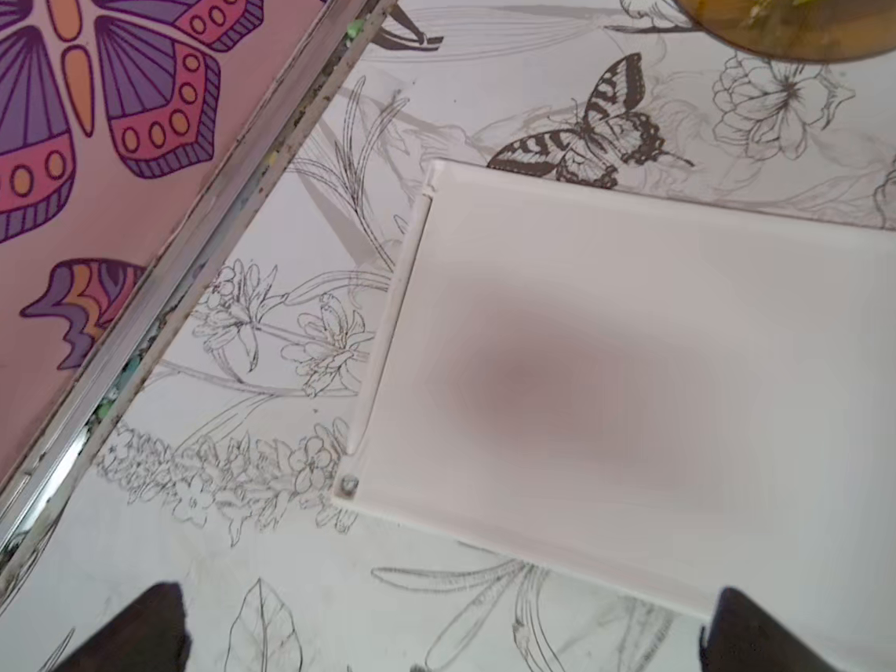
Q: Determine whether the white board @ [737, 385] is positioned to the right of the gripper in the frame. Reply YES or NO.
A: YES
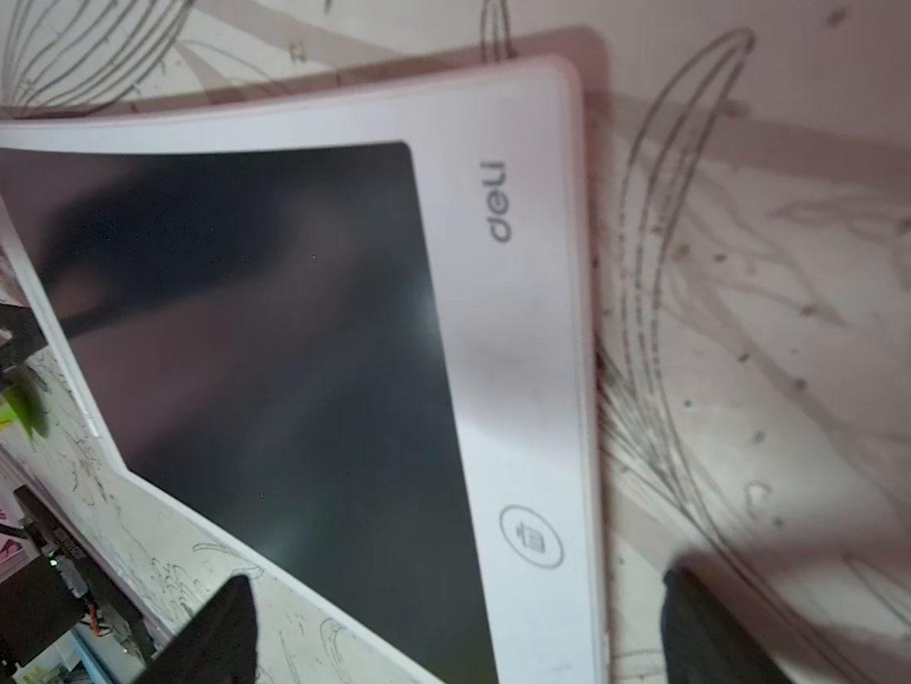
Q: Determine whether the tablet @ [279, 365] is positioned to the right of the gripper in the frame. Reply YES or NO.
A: NO
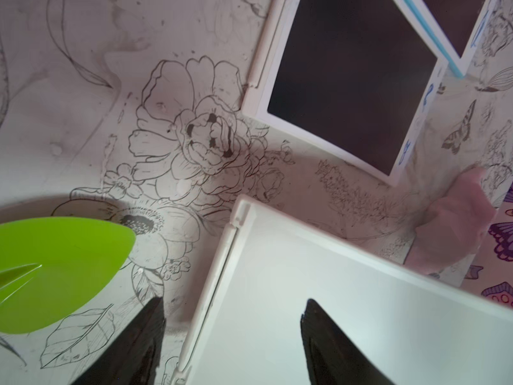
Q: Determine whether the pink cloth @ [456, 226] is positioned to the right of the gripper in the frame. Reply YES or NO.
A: YES
